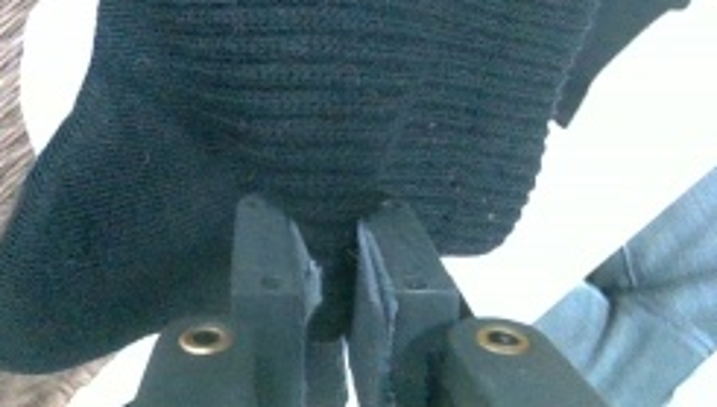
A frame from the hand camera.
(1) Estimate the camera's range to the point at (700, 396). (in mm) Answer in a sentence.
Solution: The point at (700, 396) is at a depth of 503 mm.
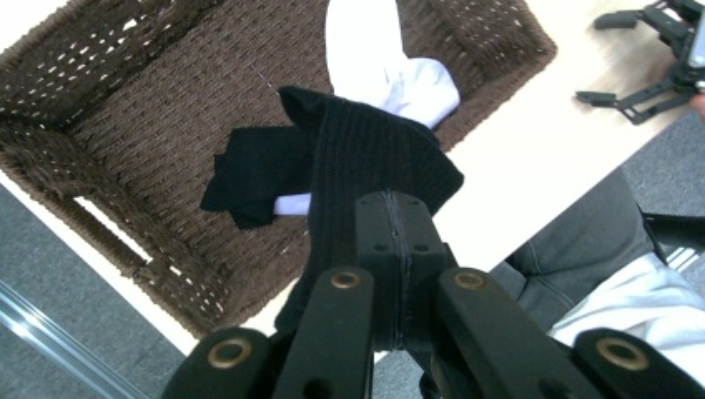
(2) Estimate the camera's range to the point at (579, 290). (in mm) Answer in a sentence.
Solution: The point at (579, 290) is at a depth of 555 mm.
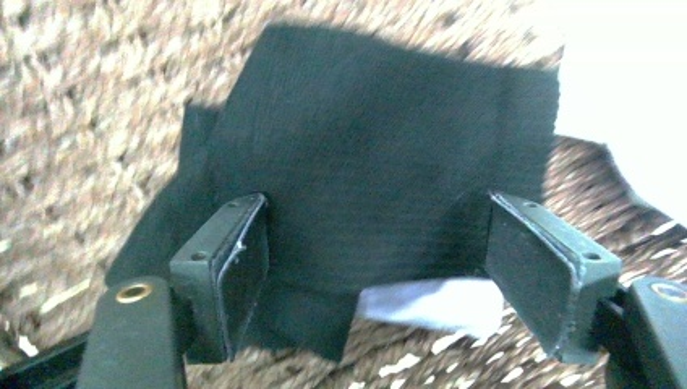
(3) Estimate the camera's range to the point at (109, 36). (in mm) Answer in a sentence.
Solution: The point at (109, 36) is at a depth of 109 mm.
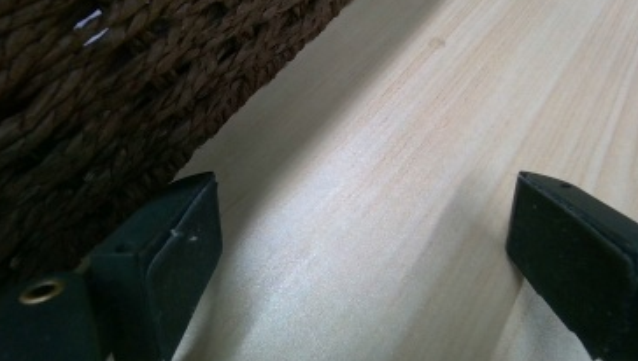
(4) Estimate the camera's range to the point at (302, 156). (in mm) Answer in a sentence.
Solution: The point at (302, 156) is at a depth of 116 mm.
